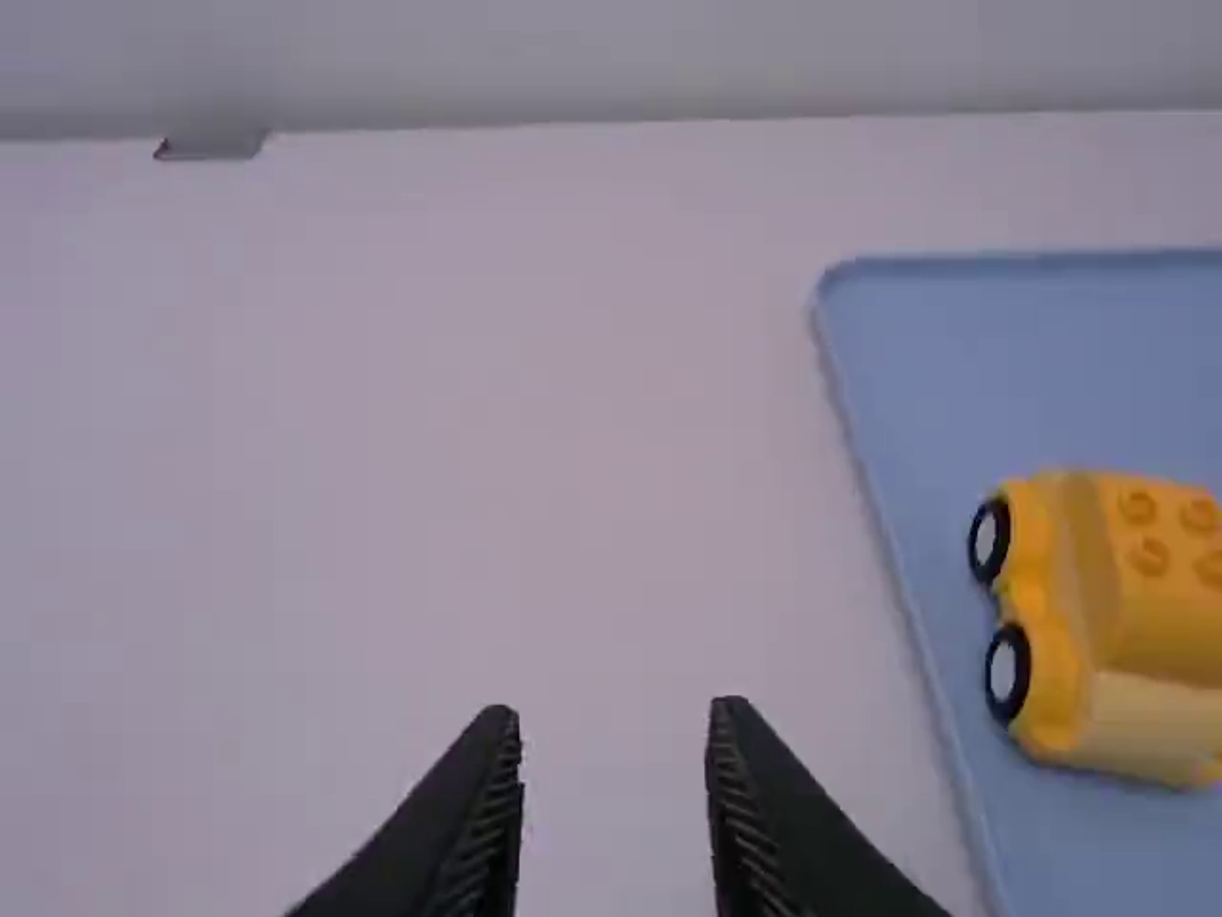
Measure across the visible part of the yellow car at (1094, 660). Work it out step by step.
True size ≈ 8.5 cm
Edges: (1094, 470), (1094, 768)
Size in the image = 768 - 470 = 298 px
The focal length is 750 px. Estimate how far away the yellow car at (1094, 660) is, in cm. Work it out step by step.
Depth = focal length × true size / size in the image = 750 × 8.5 / 298 = 21.4 cm
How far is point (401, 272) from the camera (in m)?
0.387
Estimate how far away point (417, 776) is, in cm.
22.8
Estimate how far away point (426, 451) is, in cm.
31.0
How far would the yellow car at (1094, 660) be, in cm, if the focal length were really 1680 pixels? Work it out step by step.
Depth = focal length × true size / size in the image = 1680 × 8.5 / 298 = 47.9 cm
